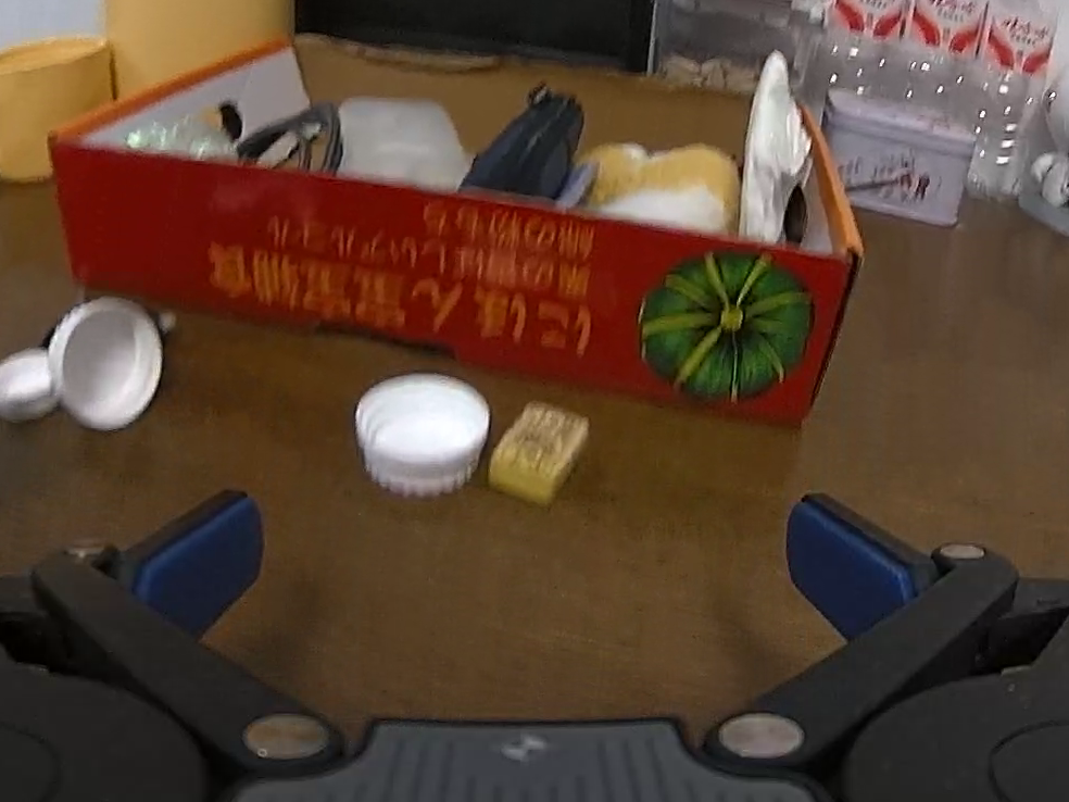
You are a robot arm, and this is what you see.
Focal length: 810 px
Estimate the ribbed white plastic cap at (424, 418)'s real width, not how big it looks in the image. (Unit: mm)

About 40 millimeters

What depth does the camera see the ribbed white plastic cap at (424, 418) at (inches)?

About 9.8 inches

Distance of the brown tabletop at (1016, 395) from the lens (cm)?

About 31.6 centimeters

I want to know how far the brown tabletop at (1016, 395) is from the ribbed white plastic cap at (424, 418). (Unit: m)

About 0.262 meters

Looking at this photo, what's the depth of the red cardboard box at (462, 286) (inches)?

About 11.3 inches

